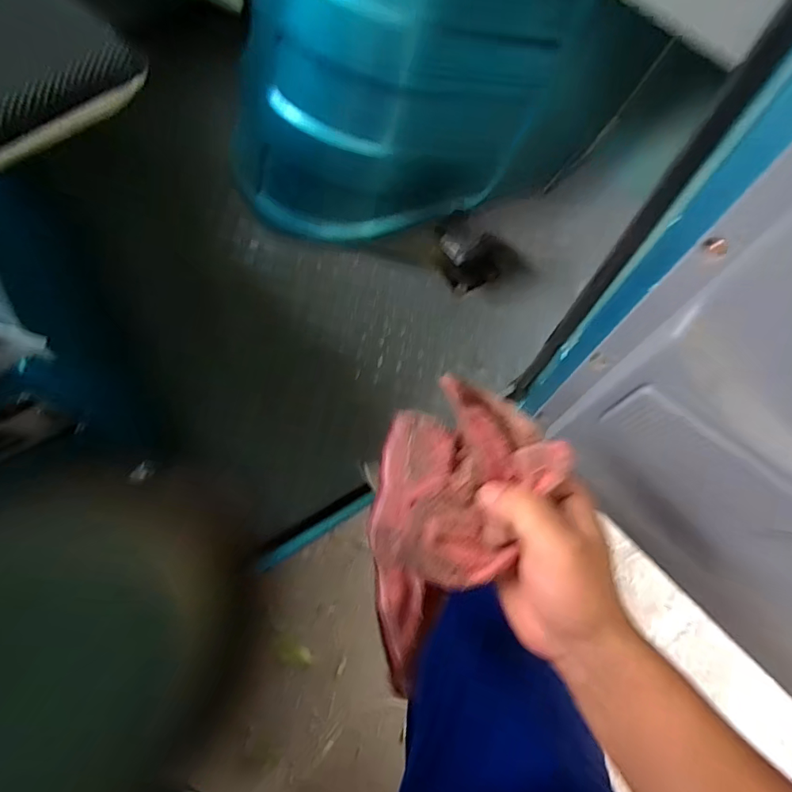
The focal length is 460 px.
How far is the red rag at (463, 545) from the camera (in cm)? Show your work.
Edges: (560, 441), (401, 698)
Real span ≈ 20.9 cm
Apparent span = √((560 - 401)² + (698 - 441)²) = 302 px
Depth = focal length × real span / apparent span = 460 × 20.9 / 302 = 31.8 cm
